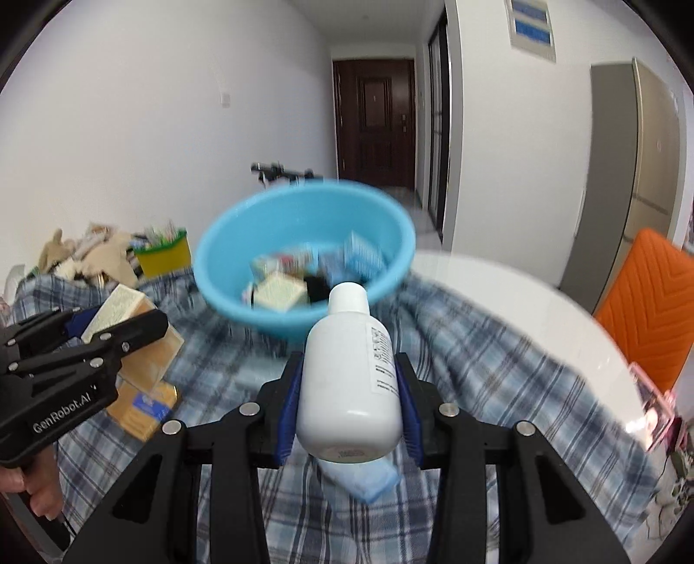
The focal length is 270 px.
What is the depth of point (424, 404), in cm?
7.8
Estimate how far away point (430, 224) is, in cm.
273.0
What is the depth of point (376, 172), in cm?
386.5
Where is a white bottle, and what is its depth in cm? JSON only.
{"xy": [349, 381], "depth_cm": 8.8}
